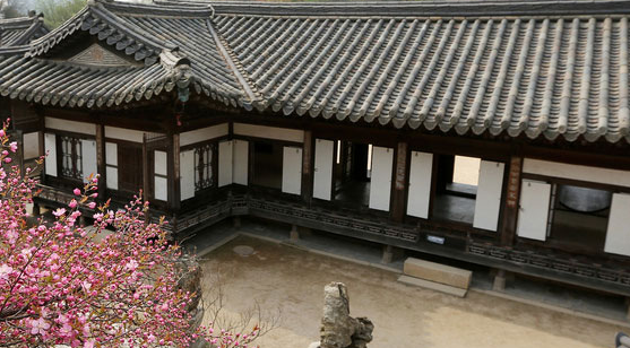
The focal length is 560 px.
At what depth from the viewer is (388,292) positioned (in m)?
11.8

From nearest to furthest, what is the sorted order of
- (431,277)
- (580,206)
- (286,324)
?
(286,324)
(431,277)
(580,206)

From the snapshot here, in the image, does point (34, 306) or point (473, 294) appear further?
point (473, 294)

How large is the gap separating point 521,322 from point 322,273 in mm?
4160

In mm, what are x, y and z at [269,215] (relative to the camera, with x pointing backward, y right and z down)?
(-14268, -1178, 1060)

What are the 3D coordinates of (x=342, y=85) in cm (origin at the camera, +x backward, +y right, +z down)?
(-1295, 59, -201)

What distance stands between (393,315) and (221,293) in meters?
3.35

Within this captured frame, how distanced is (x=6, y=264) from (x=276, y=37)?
43.4ft

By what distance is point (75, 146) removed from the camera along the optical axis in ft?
47.2

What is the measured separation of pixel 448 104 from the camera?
11.6m

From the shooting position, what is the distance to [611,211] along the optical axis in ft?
37.4

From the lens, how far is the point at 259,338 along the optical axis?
959cm

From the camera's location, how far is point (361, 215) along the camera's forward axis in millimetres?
13517

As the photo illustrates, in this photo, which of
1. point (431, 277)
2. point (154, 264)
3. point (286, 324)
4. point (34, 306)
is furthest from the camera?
point (431, 277)

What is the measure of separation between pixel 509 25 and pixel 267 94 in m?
6.10

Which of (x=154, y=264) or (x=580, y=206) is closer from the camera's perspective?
(x=154, y=264)

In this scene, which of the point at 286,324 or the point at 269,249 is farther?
the point at 269,249

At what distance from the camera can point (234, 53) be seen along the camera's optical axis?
15425 millimetres

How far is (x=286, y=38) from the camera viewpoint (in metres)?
15.7

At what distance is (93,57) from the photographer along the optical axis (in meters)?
13.3

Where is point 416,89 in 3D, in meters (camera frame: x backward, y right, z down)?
(-12.17, 2.13, -1.78)

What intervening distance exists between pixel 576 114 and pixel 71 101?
10.1m

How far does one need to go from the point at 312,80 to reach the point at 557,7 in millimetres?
6032
